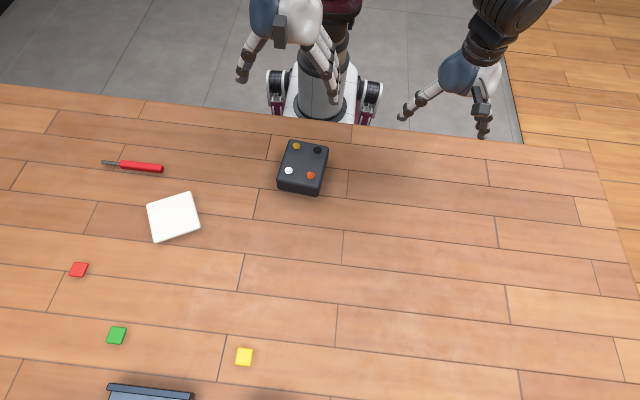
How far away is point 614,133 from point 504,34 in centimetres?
214.1

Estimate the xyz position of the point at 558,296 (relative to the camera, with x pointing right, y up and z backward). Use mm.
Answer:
(497, -201, -694)

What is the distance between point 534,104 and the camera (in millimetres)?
2040

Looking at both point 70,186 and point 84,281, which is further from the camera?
point 70,186

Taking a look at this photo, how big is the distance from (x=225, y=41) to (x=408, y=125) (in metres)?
1.31

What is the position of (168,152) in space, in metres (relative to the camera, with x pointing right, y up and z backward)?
(-0.369, 0.116, -0.813)

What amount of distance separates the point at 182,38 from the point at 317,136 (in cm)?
183.1

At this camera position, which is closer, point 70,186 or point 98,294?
point 98,294

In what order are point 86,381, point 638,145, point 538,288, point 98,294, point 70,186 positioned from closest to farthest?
point 86,381, point 98,294, point 538,288, point 70,186, point 638,145

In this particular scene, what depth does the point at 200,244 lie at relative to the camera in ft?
2.33

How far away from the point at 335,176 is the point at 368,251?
7.86 inches

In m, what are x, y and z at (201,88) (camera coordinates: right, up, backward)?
(-0.706, 0.665, -1.987)

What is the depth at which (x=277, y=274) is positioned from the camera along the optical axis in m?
0.69

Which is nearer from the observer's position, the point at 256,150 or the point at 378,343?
the point at 378,343

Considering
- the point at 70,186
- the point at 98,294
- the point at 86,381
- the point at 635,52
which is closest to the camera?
the point at 86,381

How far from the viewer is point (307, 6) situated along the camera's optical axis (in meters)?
0.40

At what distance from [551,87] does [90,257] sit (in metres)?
2.55

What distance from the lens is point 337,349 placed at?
0.63m

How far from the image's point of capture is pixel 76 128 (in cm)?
83.3

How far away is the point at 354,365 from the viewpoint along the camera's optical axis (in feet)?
2.02

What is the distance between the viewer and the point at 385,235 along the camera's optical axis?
0.74 m

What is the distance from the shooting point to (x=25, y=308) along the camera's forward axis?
634 mm

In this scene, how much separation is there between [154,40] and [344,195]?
2.06 meters
